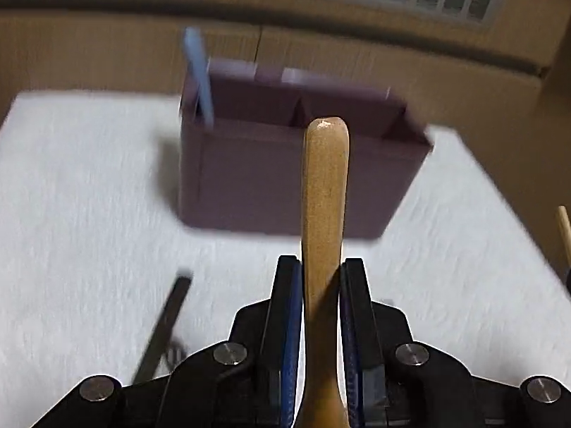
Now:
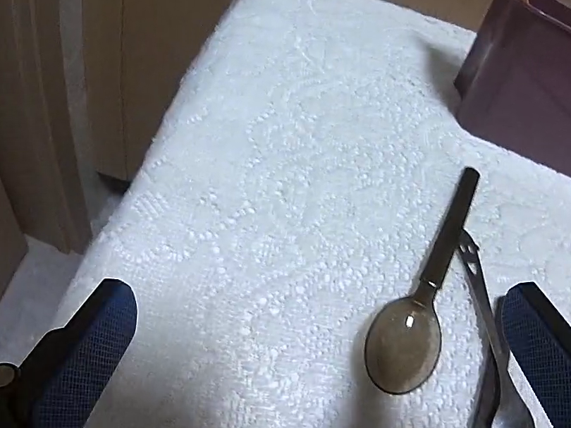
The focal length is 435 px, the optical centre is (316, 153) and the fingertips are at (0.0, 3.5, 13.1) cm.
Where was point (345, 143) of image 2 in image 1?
[71, 278]
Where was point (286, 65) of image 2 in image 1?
[24, 210]
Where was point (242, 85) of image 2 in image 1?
out of view
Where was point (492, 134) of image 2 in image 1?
[215, 222]
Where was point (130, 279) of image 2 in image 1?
out of view
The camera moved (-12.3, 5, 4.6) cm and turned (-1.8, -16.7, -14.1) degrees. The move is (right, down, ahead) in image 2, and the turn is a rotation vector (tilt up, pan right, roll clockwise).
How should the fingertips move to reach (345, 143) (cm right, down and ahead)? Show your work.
In image 1: (71, 278)
Lens distortion: too large to triangulate
Estimated depth ≈ 25.6 cm
Right of the camera = (x - centre x) × depth / focal length = (345 - 316) × 25.6 / 435 = 1.7 cm
Down from the camera = (y - centre y) × depth / focal length = (143 - 153) × 25.6 / 435 = -0.6 cm
Offset = (right, down, depth) - fingertips = (1.7, -0.6, 25.6) - (0.0, 3.5, 13.1) = (1.7, -4.1, 12.5) cm
Would the fingertips close on that exact spot? no
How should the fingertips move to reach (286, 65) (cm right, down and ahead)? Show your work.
In image 1: (24, 210)
Lens distortion: too large to triangulate
Estimated depth ≈ 30.0 cm
Right of the camera = (x - centre x) × depth / focal length = (286 - 316) × 30.0 / 435 = -2.1 cm
Down from the camera = (y - centre y) × depth / focal length = (65 - 153) × 30.0 / 435 = -6.1 cm
Offset = (right, down, depth) - fingertips = (-2.1, -6.1, 30.0) - (0.0, 3.5, 13.1) = (-2.1, -9.6, 16.9) cm
Would the fingertips close on that exact spot? no
